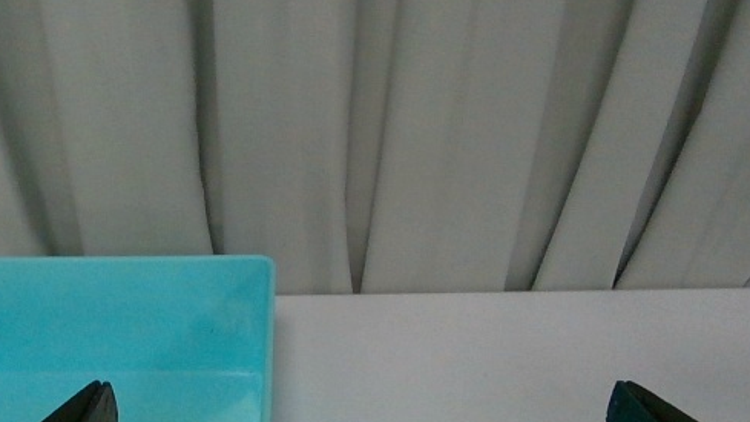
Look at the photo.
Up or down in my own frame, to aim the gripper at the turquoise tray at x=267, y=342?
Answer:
The gripper should go down.
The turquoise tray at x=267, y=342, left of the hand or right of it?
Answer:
It's left for the turquoise tray at x=267, y=342.
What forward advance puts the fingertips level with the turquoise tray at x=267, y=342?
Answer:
Roughly 20.3cm ahead of the tips.
